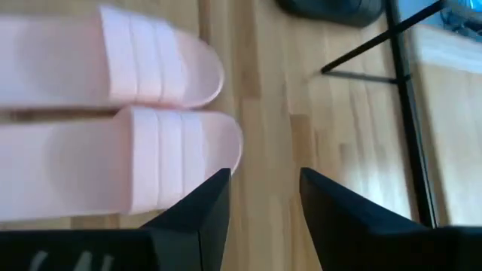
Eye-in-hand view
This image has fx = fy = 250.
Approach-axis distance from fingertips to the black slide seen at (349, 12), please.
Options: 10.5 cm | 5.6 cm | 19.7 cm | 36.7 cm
36.7 cm

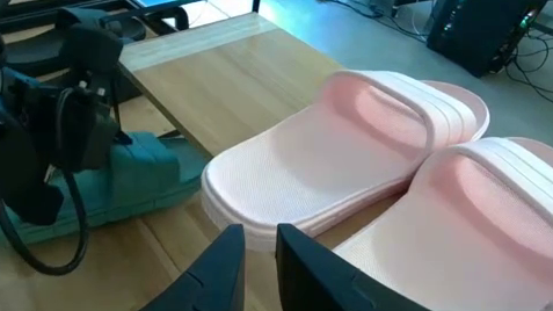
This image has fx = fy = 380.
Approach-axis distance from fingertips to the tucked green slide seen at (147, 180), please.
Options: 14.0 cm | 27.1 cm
27.1 cm

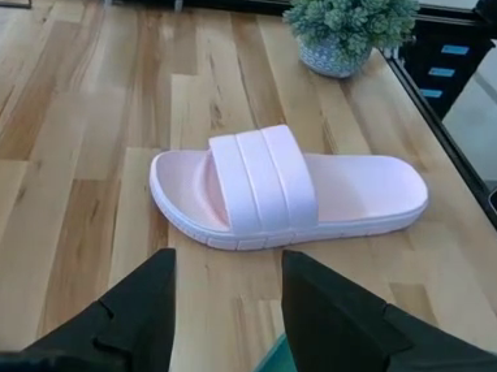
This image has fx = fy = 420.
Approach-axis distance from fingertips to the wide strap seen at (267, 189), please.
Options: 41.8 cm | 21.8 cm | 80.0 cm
21.8 cm

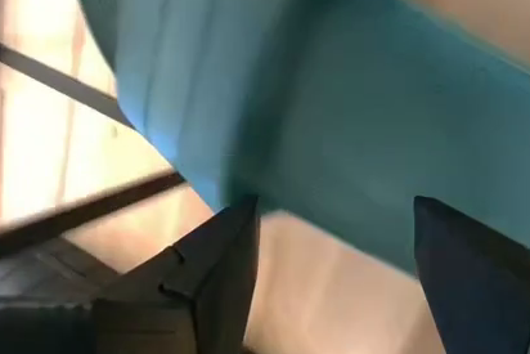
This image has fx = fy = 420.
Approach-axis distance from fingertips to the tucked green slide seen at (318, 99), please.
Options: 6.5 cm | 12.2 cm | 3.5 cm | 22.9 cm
6.5 cm

